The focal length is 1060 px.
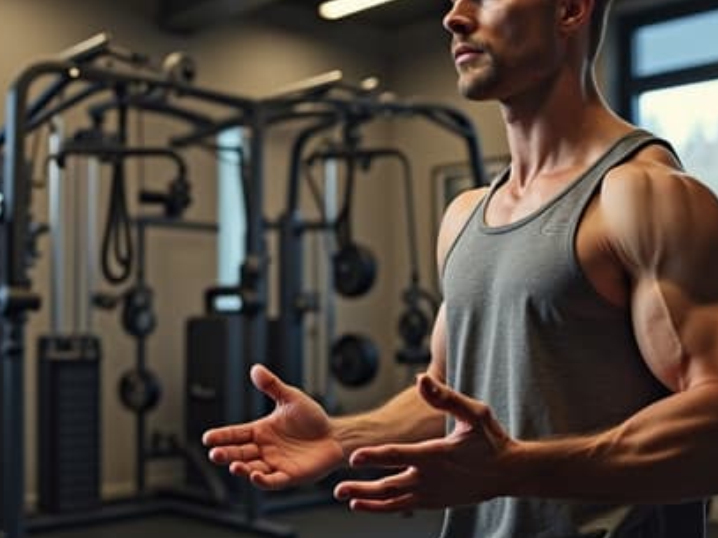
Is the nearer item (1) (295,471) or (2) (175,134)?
(1) (295,471)

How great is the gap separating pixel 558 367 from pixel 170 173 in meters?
5.29

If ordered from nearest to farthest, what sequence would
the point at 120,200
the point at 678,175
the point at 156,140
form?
the point at 678,175
the point at 120,200
the point at 156,140

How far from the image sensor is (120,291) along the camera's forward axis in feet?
19.4

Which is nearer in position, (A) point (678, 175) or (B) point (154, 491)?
(A) point (678, 175)

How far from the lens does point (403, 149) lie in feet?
24.2

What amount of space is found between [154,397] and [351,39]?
300 centimetres

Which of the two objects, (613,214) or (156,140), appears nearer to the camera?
(613,214)

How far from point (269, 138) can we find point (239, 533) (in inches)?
108

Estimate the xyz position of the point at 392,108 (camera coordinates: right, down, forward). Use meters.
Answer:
(0.17, -0.80, 5.31)

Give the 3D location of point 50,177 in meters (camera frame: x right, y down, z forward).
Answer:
(-1.66, -0.49, 5.59)

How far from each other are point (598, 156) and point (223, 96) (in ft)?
13.3

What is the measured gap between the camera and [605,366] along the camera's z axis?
3.45 feet

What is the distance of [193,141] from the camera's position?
555cm

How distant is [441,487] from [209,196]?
5636mm

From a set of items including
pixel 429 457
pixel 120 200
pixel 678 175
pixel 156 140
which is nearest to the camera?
pixel 429 457

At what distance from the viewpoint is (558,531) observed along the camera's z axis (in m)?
1.09

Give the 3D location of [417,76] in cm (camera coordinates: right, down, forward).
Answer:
(39, -131, 727)

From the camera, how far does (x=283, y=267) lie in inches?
228

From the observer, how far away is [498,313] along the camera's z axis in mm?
1115

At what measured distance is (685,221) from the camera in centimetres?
98

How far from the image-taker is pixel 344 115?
545 centimetres

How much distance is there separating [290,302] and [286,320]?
0.31ft
